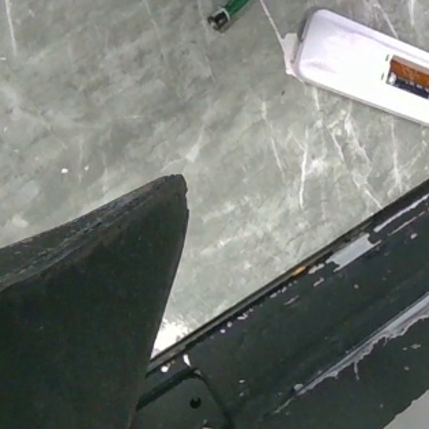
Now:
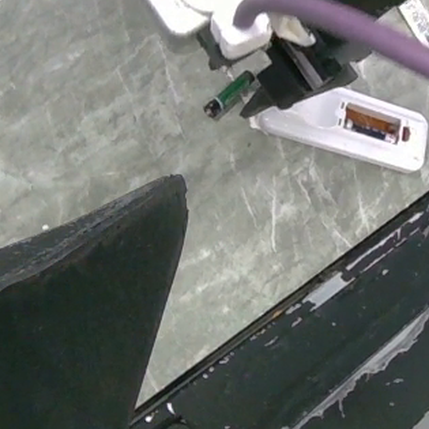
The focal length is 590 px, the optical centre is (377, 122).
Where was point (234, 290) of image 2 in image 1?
[257, 246]
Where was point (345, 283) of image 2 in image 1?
[371, 245]
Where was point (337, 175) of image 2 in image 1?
[373, 130]
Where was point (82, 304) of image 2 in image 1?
on the gripper
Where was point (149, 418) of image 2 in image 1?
[165, 369]
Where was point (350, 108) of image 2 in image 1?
[395, 60]
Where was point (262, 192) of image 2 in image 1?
[293, 145]
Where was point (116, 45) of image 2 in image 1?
out of view
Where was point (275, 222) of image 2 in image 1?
[305, 178]
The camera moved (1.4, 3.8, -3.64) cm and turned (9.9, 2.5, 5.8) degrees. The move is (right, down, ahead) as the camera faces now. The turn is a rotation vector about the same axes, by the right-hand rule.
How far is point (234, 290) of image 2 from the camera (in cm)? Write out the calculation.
Same point in image 1: (257, 246)
Lens distortion: small
Without the rotation = (257, 246) rotated by (-9.9, -2.5, -5.8) degrees = (242, 373)
Disparity in y = 373 - 290 = 83 px
Pixels from centre = 373 - 122 = 251 px
Depth = (focal length * move down - pixels from centre * move ahead) / disparity = (590 * 3.8 - 251 * (-3.64)) / 83 = (2242 - (-913.64)) / 83 = 3155.64 / 83 = 38.0 cm
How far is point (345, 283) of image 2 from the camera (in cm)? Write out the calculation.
Same point in image 1: (371, 245)
Lens distortion: small
Without the rotation = (371, 245) rotated by (-9.9, -2.5, -5.8) degrees = (363, 358)
Disparity in y = 358 - 283 = 75 px
Pixels from centre = 358 - 122 = 236 px
Depth = (focal length * move down - pixels from centre * move ahead) / disparity = (590 * 3.8 - 236 * (-3.64)) / 75 = (2242 - (-859.04)) / 75 = 3101.04 / 75 = 41.3 cm
